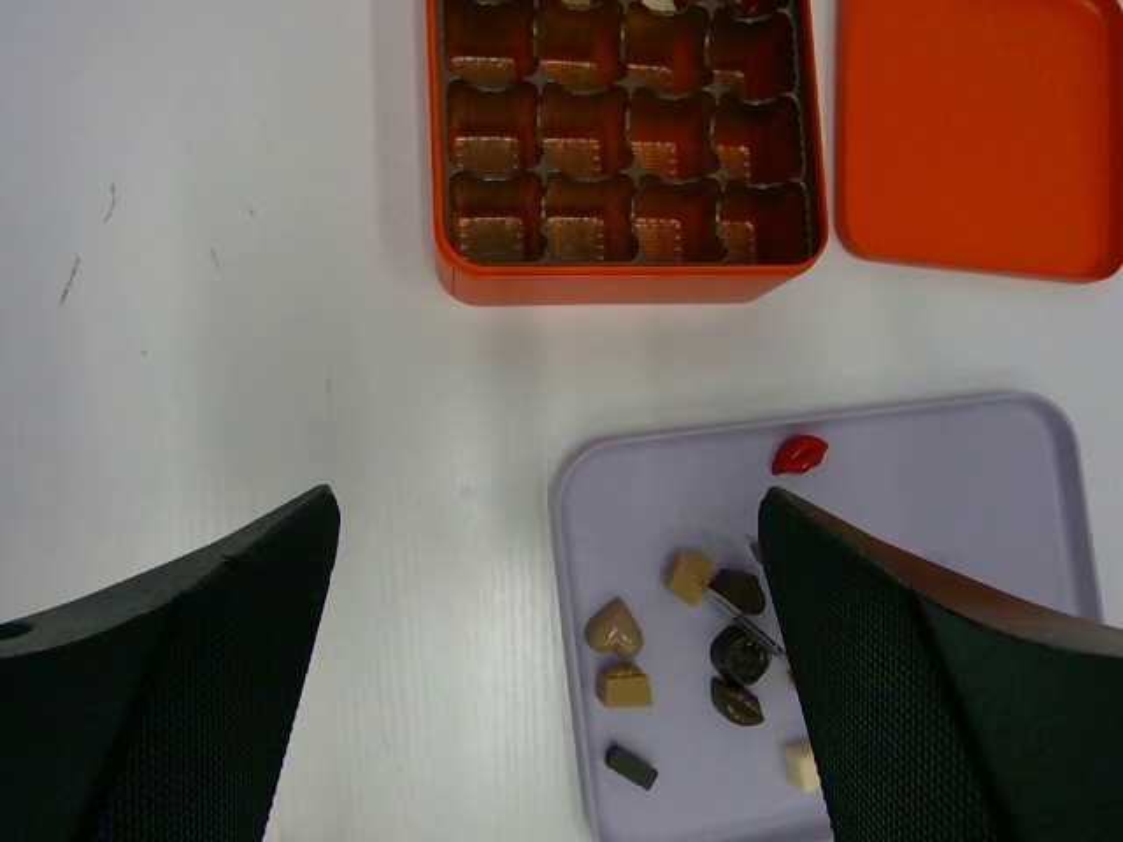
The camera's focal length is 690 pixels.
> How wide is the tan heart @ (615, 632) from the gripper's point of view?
2.3 cm
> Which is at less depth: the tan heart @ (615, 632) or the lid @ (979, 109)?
the tan heart
